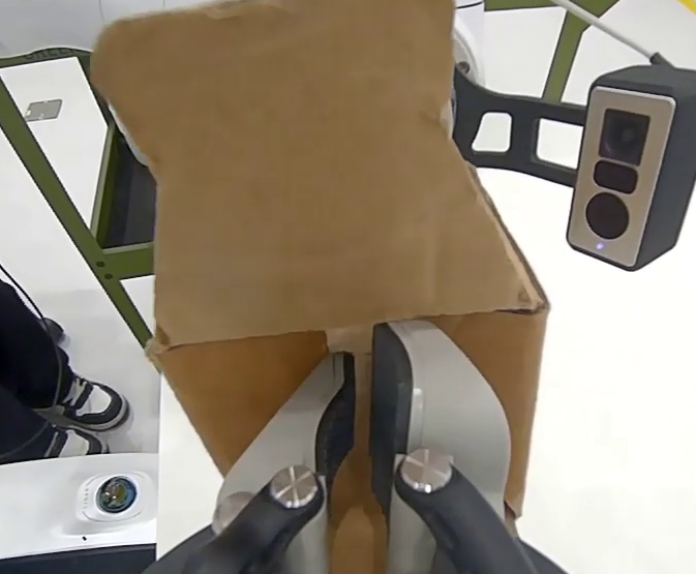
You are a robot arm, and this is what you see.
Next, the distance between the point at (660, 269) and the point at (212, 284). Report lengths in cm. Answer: 50.0
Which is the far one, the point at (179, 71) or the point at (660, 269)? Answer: point at (660, 269)
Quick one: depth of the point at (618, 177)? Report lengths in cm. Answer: 17.8
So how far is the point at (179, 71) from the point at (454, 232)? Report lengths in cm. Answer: 5.8
